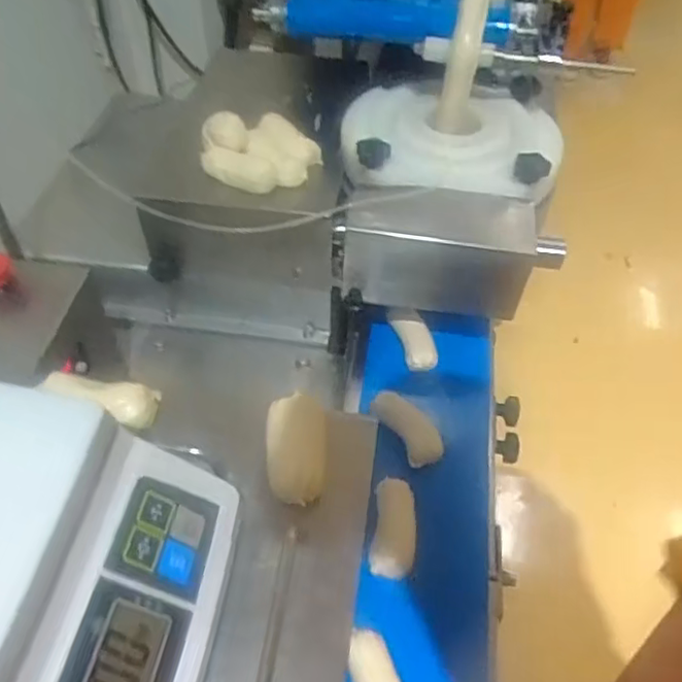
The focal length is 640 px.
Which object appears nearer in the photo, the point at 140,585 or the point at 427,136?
the point at 140,585

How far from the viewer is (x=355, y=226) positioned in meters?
0.66

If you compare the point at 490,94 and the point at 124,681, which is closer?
the point at 124,681

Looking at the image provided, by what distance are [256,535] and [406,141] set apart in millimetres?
501

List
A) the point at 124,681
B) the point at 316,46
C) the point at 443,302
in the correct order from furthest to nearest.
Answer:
the point at 316,46 → the point at 443,302 → the point at 124,681

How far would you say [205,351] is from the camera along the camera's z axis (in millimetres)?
848

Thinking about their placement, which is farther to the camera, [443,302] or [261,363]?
[261,363]

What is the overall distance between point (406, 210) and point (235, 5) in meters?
0.57

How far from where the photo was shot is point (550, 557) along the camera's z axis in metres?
1.45

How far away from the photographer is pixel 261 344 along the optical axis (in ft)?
2.77

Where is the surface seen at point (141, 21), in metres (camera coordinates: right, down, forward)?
(-0.493, -0.790, 1.582)

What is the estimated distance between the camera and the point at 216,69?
940mm

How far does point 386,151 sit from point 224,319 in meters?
0.30

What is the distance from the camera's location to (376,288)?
72.1 cm

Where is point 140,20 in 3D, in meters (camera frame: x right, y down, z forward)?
(-0.495, -0.792, 1.580)

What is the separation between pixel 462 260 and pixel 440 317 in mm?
112

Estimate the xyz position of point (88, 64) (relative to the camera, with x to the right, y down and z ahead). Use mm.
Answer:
(-660, -721, 1670)

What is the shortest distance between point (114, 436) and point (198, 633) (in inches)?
4.90

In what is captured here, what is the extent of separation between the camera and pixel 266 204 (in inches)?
27.22

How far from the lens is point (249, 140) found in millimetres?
715

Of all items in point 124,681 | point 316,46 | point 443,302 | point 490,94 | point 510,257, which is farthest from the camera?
point 316,46

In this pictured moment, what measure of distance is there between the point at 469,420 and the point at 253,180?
0.39m

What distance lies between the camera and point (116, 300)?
0.82m
